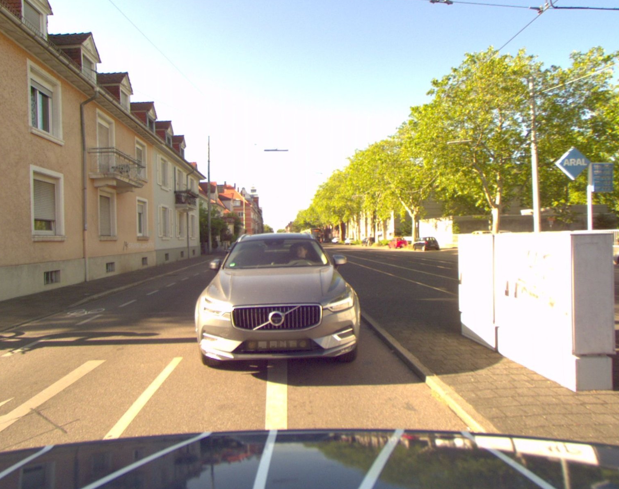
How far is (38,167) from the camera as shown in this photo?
419 inches

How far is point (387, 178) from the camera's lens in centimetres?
4511

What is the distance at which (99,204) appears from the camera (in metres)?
14.7

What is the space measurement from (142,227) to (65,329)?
1387 centimetres

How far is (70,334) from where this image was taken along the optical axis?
6.75 metres

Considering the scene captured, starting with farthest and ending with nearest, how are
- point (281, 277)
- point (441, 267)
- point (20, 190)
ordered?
point (441, 267), point (20, 190), point (281, 277)

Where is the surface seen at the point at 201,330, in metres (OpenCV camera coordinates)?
(-1.20, 0.93, 3.97)

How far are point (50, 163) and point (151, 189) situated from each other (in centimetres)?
974

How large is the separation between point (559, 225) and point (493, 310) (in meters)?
49.8

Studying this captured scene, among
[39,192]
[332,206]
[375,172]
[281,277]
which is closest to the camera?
[281,277]

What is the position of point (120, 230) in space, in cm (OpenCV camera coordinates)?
(-882, -62, 1649)

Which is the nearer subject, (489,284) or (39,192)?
(489,284)

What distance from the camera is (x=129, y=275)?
16.7m

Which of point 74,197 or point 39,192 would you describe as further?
point 74,197

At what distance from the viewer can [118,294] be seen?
11.6 m

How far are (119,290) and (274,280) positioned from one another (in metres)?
9.38

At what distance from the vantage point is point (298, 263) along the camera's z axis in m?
6.12

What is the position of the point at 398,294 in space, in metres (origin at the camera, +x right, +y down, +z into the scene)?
(2.26, 1.32, 10.11)

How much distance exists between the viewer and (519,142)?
113ft

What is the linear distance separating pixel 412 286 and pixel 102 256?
39.6ft

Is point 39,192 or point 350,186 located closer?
point 39,192

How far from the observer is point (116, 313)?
8.68m

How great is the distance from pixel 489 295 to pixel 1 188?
11.4m
